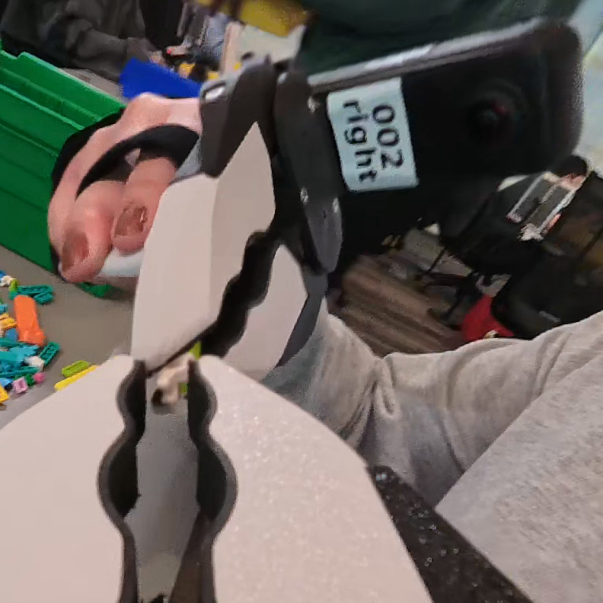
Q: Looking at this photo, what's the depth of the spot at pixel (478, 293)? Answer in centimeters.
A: The spot at pixel (478, 293) sits 472 centimeters from the camera.
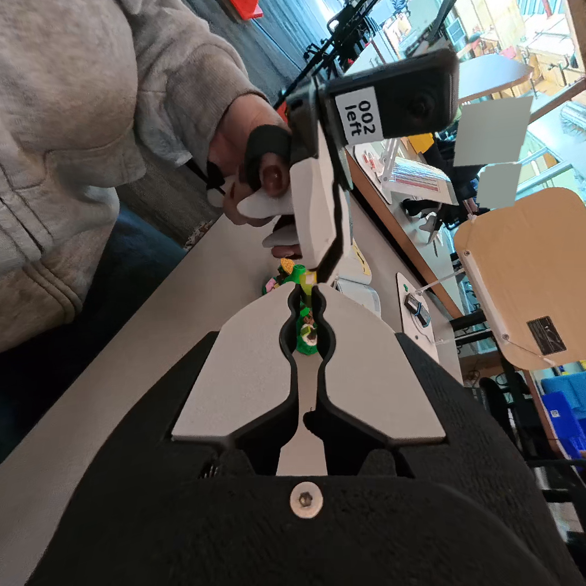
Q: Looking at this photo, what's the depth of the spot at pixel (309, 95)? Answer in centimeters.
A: The spot at pixel (309, 95) sits 16 centimeters from the camera.
